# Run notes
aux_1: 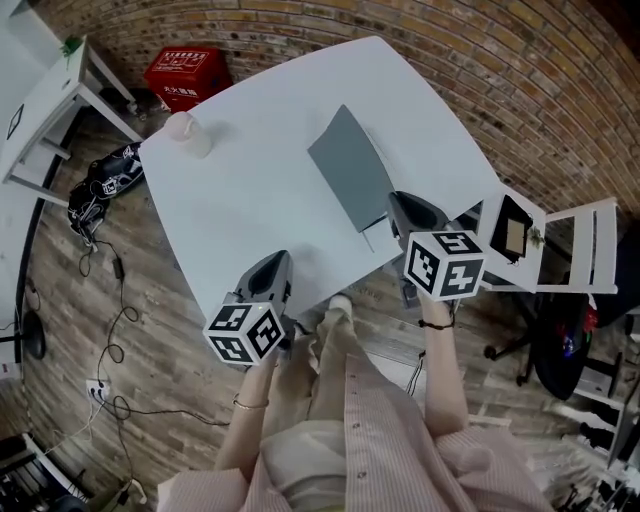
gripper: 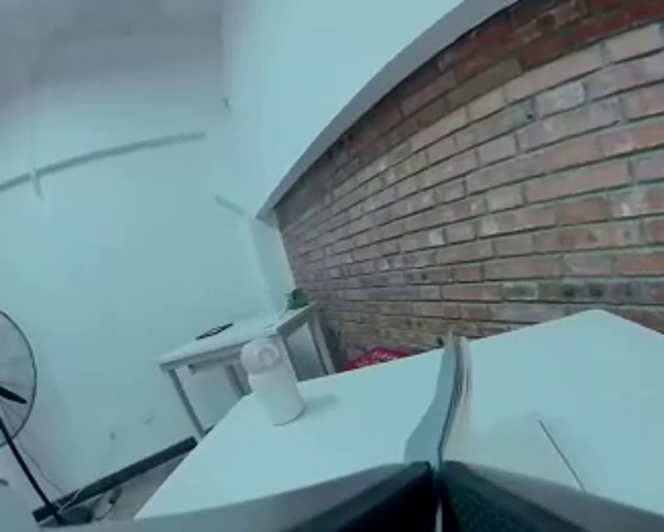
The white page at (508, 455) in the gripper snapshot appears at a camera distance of 21.9 cm.
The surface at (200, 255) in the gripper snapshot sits 225.3 cm from the camera.
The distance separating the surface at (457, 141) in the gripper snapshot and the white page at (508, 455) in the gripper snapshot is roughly 75.8 cm.
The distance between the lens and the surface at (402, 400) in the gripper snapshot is 42.0 cm.
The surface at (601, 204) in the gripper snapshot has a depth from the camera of 43.8 cm.
